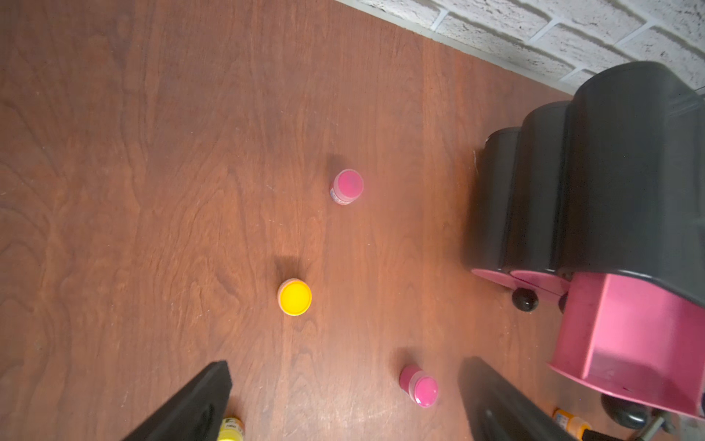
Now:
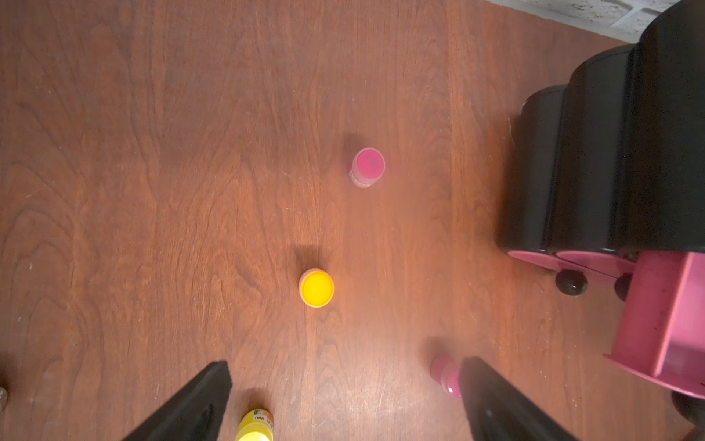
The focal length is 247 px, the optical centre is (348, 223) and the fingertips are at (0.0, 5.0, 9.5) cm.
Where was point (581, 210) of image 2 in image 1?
[530, 235]
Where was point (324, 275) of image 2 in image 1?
[303, 285]
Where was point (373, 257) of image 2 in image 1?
[350, 270]
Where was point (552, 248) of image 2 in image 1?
[507, 267]
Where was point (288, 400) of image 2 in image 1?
[261, 409]
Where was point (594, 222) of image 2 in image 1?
[540, 246]
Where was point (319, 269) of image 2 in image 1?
[298, 279]
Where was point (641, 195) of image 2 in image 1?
[574, 224]
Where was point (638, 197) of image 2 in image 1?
[572, 226]
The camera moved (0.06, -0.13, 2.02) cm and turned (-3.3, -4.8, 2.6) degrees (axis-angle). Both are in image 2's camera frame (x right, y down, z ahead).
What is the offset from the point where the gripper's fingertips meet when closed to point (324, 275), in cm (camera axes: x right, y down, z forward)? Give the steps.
In image 1: (303, 285)
Lens distortion: small
Corrected for the turn = (303, 285) rotated by (3.3, 4.8, -2.6) degrees = (327, 271)
Shift in y = 271 - 275 = -4 px, too small to triangulate
Depth ≈ 24.4 cm
Right of the camera ≈ -2.4 cm
Down from the camera ≈ 4.8 cm
From the fingertips = (right, down, depth) - fingertips = (-2.4, 4.8, 24.4) - (0.0, 5.0, 9.5) = (-2.4, -0.2, 14.9) cm
Between the fingers? no
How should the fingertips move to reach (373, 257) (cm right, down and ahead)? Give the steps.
In image 1: (350, 270)
Lens distortion: small
Corrected for the turn = (350, 270) rotated by (3.3, 4.8, -2.6) degrees = (372, 255)
Shift in y = 255 - 257 = -2 px, too small to triangulate
Depth ≈ 28.9 cm
Right of the camera ≈ 2.9 cm
Down from the camera ≈ 3.8 cm
From the fingertips = (right, down, depth) - fingertips = (2.9, 3.8, 28.9) - (0.0, 5.0, 9.5) = (2.9, -1.2, 19.4) cm
Between the fingers? no
